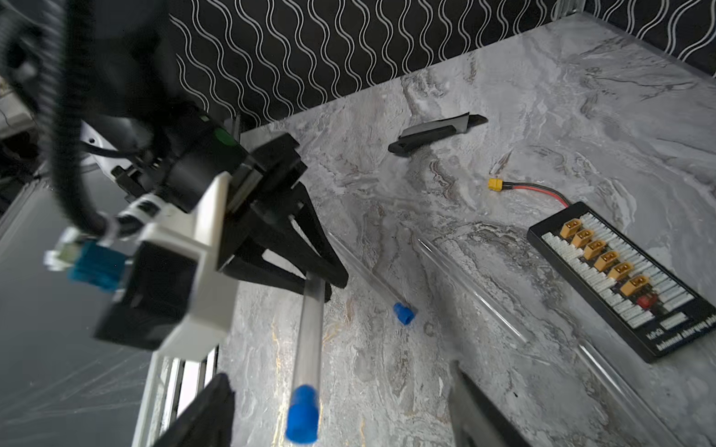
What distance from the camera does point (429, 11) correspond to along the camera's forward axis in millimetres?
619

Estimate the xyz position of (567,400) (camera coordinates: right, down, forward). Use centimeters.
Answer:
(17.7, 14.0, 26.9)

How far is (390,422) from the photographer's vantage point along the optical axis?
0.286m

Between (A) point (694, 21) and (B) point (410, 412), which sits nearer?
(B) point (410, 412)

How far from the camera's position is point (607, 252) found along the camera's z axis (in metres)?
0.307

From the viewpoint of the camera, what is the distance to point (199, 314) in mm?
122

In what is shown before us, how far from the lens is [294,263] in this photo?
8.19 inches

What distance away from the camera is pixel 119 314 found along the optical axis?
0.110 meters

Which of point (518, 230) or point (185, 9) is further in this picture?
point (185, 9)

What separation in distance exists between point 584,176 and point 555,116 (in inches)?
4.52

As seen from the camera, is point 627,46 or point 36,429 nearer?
point 36,429

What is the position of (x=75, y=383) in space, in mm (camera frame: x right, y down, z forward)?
(-359, 190, 374)

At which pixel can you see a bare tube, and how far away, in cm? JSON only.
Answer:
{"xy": [469, 286], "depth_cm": 33.2}

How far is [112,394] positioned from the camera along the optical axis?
0.356 m

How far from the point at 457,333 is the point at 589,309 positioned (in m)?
0.124

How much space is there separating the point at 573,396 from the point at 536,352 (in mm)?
39

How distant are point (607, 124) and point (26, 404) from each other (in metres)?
0.837

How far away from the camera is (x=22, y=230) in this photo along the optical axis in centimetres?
59.8
